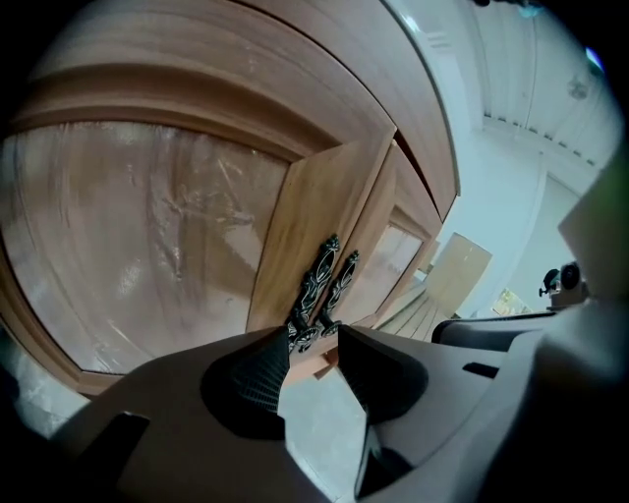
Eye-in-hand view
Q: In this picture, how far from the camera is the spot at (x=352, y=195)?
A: 8.8 cm
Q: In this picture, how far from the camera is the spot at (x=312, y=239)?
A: 9.7 cm
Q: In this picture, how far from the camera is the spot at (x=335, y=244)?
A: 9.7 cm
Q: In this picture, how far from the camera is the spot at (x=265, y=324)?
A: 10.3 cm
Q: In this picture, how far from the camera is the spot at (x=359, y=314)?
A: 20.8 cm
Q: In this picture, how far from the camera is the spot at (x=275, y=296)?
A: 9.6 cm
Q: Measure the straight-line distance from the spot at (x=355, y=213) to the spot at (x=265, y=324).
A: 10.2 cm
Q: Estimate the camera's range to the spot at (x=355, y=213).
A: 8.8 cm
